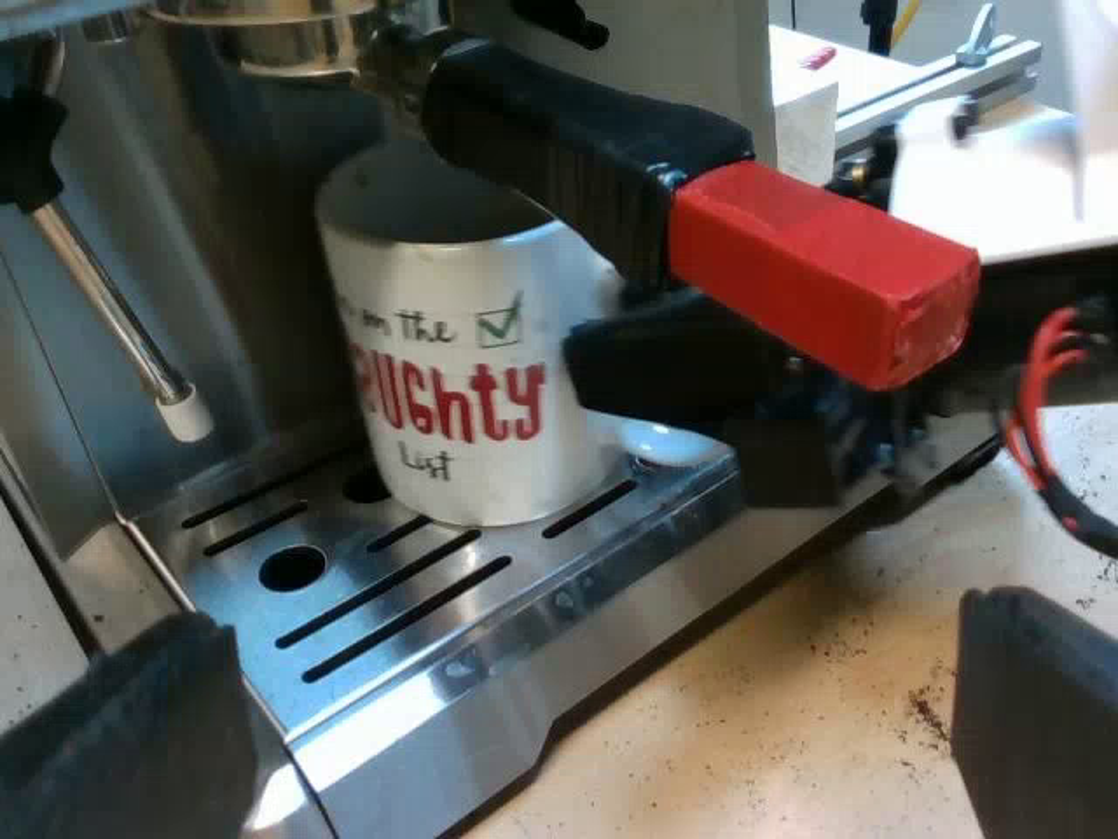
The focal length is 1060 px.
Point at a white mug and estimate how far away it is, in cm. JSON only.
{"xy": [458, 376], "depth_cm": 28.0}
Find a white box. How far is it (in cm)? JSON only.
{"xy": [804, 105], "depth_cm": 50.1}
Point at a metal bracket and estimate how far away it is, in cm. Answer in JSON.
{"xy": [944, 79], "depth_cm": 64.0}
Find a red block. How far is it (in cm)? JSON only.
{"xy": [821, 271], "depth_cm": 15.0}
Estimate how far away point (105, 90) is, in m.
0.265
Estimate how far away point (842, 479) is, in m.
0.213
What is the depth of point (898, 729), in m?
0.315
